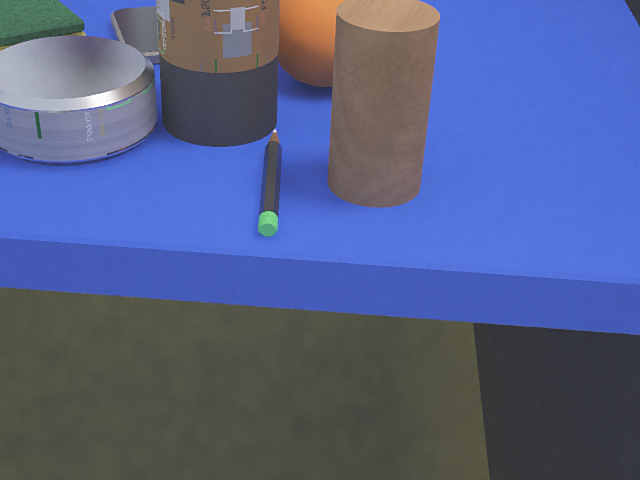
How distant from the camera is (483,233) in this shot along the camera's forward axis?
421mm

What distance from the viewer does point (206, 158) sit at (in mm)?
467

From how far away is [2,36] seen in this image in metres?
0.495

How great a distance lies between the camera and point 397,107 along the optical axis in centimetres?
40.8

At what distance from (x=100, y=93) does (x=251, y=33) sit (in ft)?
0.249

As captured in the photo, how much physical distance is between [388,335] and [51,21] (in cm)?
138.1

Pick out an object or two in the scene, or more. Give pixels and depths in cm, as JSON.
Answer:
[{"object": "cylinder", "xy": [381, 99], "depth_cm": 40.6}, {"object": "can", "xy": [74, 100], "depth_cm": 43.7}]

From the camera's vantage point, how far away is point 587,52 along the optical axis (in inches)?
23.72

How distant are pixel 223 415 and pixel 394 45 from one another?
1314mm

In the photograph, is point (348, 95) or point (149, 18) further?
point (149, 18)

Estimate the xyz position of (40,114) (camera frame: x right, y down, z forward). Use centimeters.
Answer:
(-12.8, -5.7, 43.6)

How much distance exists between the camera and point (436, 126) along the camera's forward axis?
507 millimetres

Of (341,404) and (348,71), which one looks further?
(341,404)

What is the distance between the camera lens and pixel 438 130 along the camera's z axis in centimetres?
50.3

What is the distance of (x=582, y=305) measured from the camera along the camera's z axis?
15.96 inches

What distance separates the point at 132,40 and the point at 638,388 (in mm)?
511

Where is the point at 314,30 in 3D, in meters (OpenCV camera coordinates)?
(-0.003, -0.111, 0.504)

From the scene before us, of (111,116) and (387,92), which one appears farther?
(111,116)
